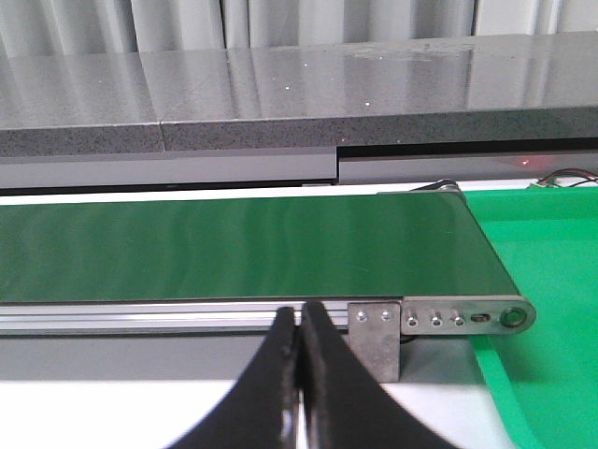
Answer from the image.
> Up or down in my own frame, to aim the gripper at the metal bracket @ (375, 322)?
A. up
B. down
B. down
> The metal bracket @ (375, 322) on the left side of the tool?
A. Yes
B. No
B. No
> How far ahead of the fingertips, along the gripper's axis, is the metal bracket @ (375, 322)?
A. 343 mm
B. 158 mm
B. 158 mm
